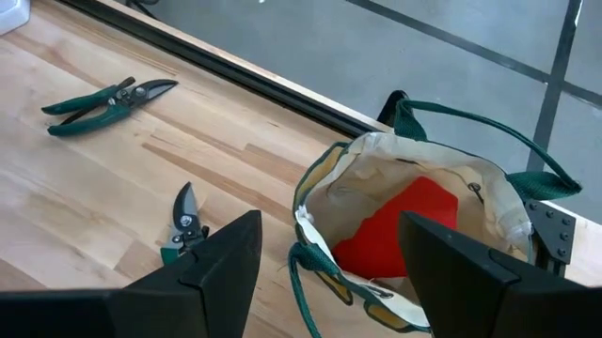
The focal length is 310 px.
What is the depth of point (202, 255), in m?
0.070
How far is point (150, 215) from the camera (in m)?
0.355
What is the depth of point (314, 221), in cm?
35.1
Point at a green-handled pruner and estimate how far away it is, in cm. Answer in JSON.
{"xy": [124, 99], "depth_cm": 39.6}
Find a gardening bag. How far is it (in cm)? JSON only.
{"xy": [364, 170], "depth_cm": 30.7}
